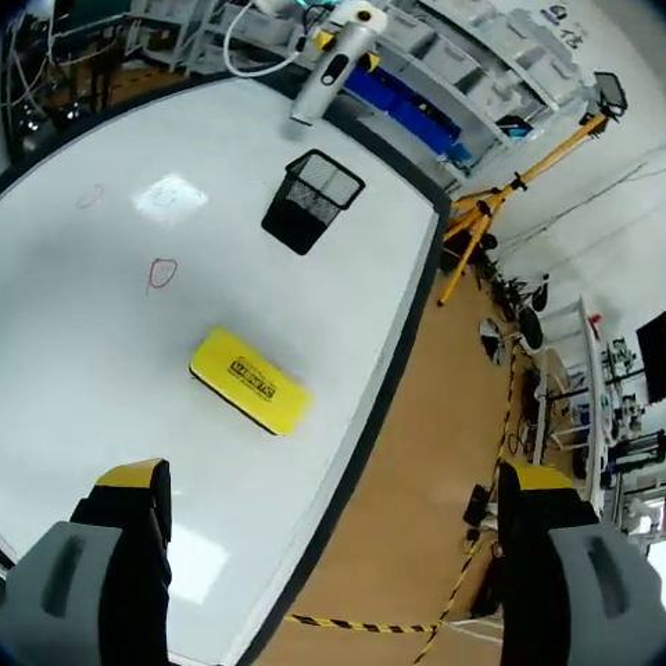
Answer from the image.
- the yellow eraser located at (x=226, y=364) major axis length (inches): 4.3
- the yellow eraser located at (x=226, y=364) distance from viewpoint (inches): 9.5
